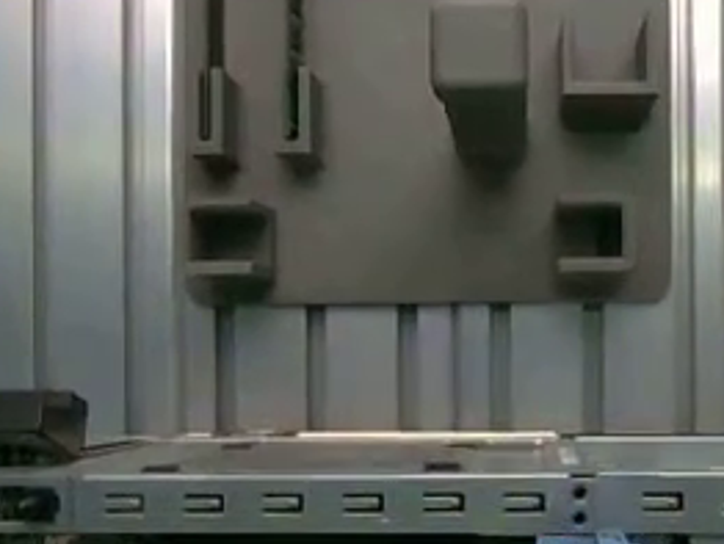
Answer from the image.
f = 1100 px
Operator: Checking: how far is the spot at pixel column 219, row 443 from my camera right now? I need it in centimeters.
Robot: Approximately 43.2 cm.
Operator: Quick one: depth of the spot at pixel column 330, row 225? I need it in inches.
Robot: About 18.8 in.
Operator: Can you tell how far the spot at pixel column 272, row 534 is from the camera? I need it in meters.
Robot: The camera is 0.301 m from the spot at pixel column 272, row 534.
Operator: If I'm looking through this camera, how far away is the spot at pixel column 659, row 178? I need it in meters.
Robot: 0.460 m from the camera.
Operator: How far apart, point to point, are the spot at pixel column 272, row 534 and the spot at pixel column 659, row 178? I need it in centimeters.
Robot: About 24.6 cm apart.
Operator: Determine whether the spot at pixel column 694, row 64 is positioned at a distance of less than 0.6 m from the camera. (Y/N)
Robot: Y
